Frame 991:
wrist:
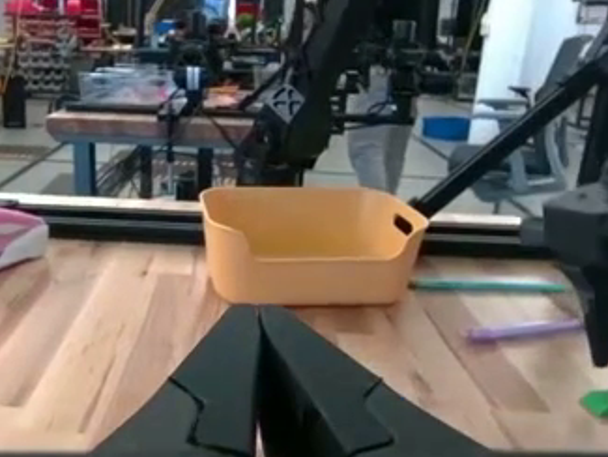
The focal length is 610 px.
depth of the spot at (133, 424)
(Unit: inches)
2.4 inches
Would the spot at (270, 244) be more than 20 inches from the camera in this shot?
yes
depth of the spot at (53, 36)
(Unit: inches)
183.8 inches
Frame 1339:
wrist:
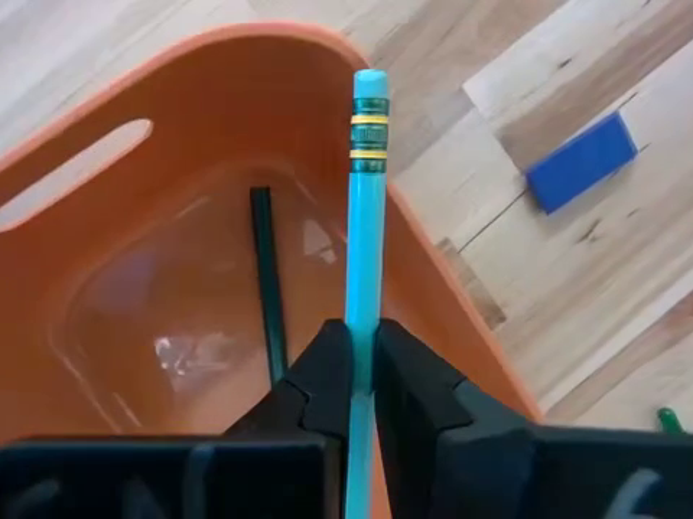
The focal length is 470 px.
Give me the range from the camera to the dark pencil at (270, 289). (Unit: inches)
6.8 inches
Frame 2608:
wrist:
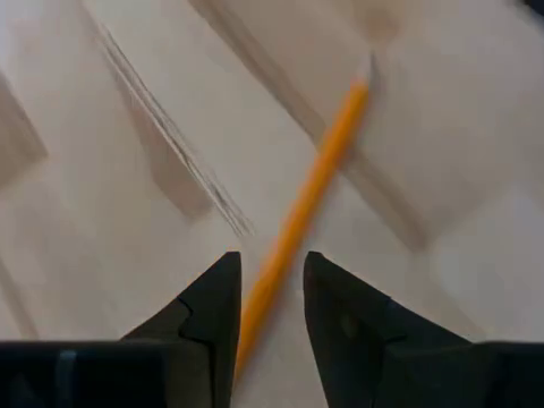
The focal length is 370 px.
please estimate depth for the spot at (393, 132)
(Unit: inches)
5.5 inches
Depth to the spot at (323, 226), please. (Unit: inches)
5.2 inches
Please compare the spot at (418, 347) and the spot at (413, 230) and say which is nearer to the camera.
the spot at (418, 347)
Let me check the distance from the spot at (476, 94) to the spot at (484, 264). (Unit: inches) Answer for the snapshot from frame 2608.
2.4 inches
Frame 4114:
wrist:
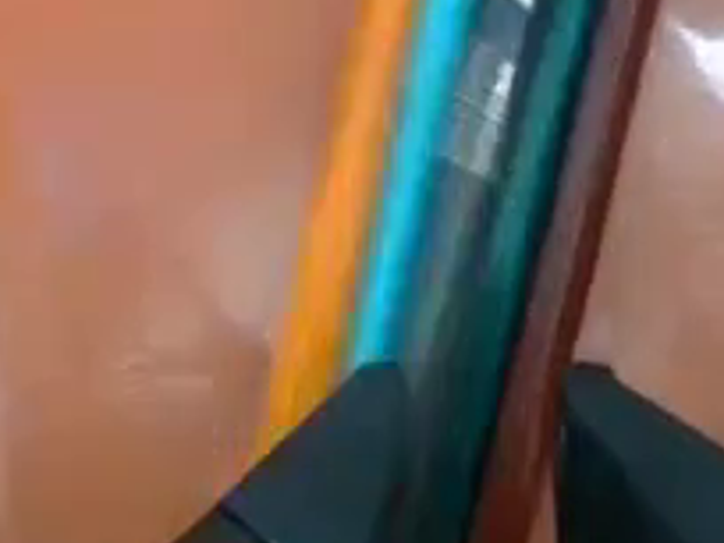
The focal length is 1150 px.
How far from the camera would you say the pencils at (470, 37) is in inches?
4.8 inches
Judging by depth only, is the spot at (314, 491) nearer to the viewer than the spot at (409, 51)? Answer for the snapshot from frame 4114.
yes
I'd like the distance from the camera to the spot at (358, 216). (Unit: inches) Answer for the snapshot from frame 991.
26.5 inches
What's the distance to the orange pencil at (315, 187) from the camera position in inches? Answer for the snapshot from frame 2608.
5.3 inches
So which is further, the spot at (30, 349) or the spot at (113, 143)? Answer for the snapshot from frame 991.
the spot at (113, 143)
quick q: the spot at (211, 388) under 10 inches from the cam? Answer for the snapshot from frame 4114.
yes
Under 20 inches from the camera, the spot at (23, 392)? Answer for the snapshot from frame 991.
yes
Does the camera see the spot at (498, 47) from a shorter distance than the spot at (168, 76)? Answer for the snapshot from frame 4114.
yes
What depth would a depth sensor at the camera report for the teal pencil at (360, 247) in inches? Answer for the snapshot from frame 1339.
3.7 inches
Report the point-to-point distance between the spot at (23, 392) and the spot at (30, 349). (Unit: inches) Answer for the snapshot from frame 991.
2.4 inches
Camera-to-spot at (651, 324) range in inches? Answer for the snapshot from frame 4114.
5.5 inches
